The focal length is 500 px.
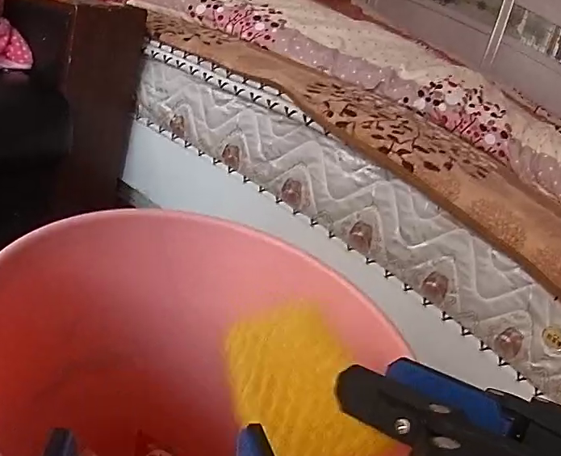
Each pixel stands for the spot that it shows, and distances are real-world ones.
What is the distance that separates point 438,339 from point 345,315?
0.585 meters

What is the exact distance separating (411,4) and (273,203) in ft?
8.291

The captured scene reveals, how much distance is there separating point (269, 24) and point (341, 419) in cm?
111.6

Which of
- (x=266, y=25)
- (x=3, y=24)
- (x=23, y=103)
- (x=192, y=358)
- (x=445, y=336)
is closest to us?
(x=192, y=358)

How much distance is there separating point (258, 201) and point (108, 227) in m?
0.714

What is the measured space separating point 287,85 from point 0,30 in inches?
25.55

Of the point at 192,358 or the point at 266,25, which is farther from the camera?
the point at 266,25

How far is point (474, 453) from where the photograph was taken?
0.357 feet

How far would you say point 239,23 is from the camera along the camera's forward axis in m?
1.152

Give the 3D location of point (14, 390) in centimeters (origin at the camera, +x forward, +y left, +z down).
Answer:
(22.8, 14.1, 8.5)

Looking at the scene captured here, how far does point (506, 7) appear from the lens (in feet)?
8.293

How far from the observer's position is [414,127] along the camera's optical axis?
0.889 metres

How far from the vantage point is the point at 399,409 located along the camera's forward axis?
0.502ft

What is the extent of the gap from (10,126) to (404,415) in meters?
0.916

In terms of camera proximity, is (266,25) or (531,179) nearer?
(531,179)

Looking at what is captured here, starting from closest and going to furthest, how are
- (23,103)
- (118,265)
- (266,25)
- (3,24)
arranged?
(118,265) < (23,103) < (3,24) < (266,25)

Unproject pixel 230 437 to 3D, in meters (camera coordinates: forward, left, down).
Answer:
(0.348, 0.034, 0.155)

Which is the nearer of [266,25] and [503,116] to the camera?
[503,116]

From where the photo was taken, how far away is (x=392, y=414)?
155 mm

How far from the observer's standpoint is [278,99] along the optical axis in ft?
2.942

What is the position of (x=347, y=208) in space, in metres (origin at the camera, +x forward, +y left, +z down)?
(0.868, -0.118, -0.036)

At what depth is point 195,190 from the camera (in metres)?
1.077

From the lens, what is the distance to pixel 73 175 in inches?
40.69
